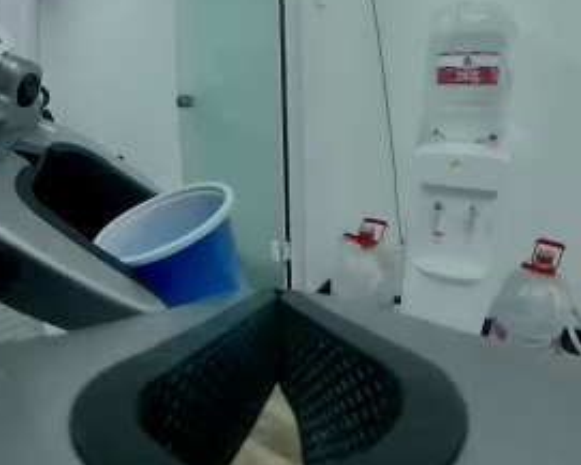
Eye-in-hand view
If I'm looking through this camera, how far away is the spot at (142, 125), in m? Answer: The spot at (142, 125) sits about 1.975 m away.
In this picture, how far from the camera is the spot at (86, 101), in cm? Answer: It's 243.0 cm away.
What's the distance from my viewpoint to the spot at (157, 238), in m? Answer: Roughly 0.179 m.
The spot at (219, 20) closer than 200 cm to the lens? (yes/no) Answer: Yes.
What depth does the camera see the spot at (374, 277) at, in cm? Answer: That's 122.8 cm.
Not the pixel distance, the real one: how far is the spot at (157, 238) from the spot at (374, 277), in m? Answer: Somewhere around 1.130 m.
